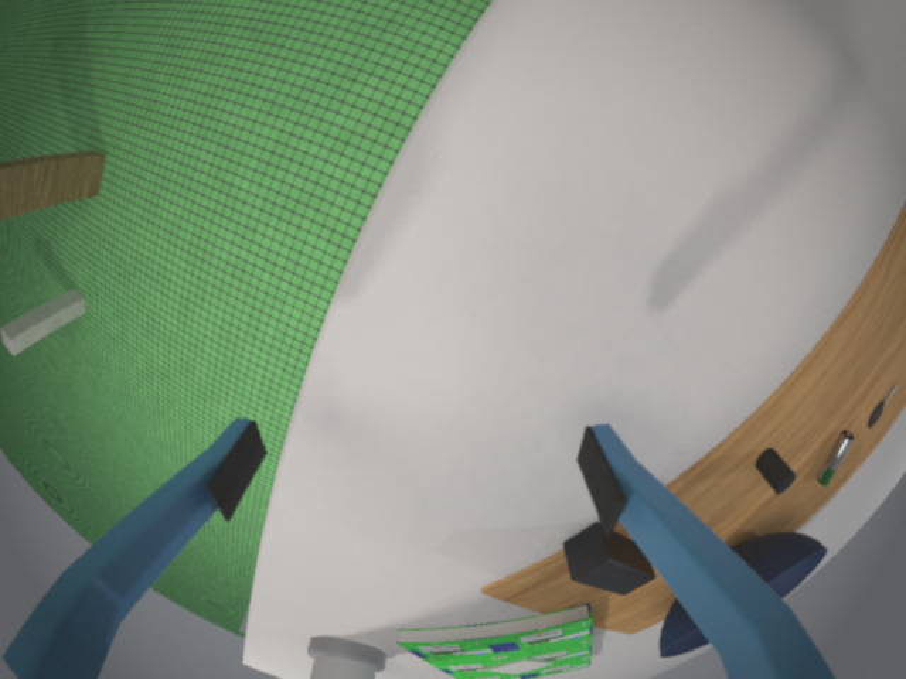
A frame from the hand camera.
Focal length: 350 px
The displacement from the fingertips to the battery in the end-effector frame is 316 millimeters right, 80 millimeters down and 22 millimeters forward.
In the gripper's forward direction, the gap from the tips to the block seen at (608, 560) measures 5 millimeters.
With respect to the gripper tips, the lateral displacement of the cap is 198 millimeters right.
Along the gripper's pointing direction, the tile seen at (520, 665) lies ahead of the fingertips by 15 millimeters.
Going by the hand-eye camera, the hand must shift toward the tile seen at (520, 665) down.
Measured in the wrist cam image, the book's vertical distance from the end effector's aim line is 262 millimeters down.
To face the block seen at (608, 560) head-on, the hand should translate 87 millimeters right and 88 millimeters down.
